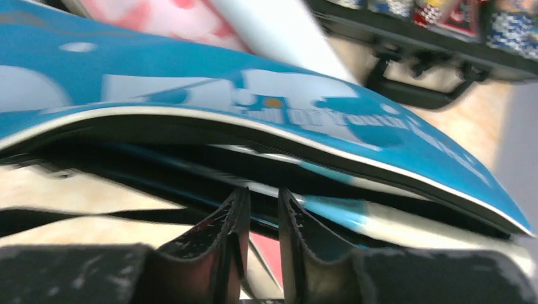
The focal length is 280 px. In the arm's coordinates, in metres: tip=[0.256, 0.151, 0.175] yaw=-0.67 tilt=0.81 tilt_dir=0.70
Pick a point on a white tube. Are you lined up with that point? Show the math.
White tube: pixel (275, 25)
Where the gripper would land if it went straight down: (260, 190)
Offset right in the picture ~ 0.027 m
Offset up in the picture ~ 0.121 m
Picture right, in the arm's axes = (cos(yaw), sin(yaw)) = (cos(-0.67), sin(-0.67)) = (0.784, -0.621)
Picture up, in the arm's axes = (-sin(yaw), cos(yaw)) = (0.621, 0.784)
Move = offset right * picture right + offset up * picture up = 0.027 * (0.784, -0.621) + 0.121 * (0.621, 0.784) = (0.096, 0.078) m
Goal = tip + move = (0.256, 0.151) + (0.096, 0.078) = (0.352, 0.229) m
Length of the move = sqrt(0.096**2 + 0.078**2) = 0.124 m
Lined up (within 0.02 m)? 0.124 >= 0.02, so no
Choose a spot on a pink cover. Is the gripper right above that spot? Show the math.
Pink cover: pixel (182, 19)
Where the gripper would land if it went straight down: (260, 190)
Offset right in the picture ~ -0.051 m
Offset up in the picture ~ 0.135 m
Picture right, in the arm's axes = (cos(yaw), sin(yaw)) = (cos(-0.67), sin(-0.67)) = (0.784, -0.621)
Picture up, in the arm's axes = (-sin(yaw), cos(yaw)) = (0.621, 0.784)
Move = offset right * picture right + offset up * picture up = -0.051 * (0.784, -0.621) + 0.135 * (0.621, 0.784) = (0.044, 0.138) m
Goal = tip + move = (0.256, 0.151) + (0.044, 0.138) = (0.300, 0.289) m
Length of the move = sqrt(0.044**2 + 0.138**2) = 0.145 m
Lined up (within 0.02 m)? 0.145 >= 0.02, so no
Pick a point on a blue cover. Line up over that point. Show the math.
Blue cover: pixel (81, 66)
Where the gripper would land if it went straight down: (260, 190)
Offset right in the picture ~ -0.095 m
Offset up in the picture ~ 0.067 m
Picture right, in the arm's axes = (cos(yaw), sin(yaw)) = (cos(-0.67), sin(-0.67)) = (0.784, -0.621)
Picture up, in the arm's axes = (-sin(yaw), cos(yaw)) = (0.621, 0.784)
Move = offset right * picture right + offset up * picture up = -0.095 * (0.784, -0.621) + 0.067 * (0.621, 0.784) = (-0.033, 0.112) m
Goal = tip + move = (0.256, 0.151) + (-0.033, 0.112) = (0.223, 0.263) m
Length of the move = sqrt((-0.033)**2 + 0.112**2) = 0.117 m
Lined up already (within 0.02 m)? 0.117 >= 0.02, so no
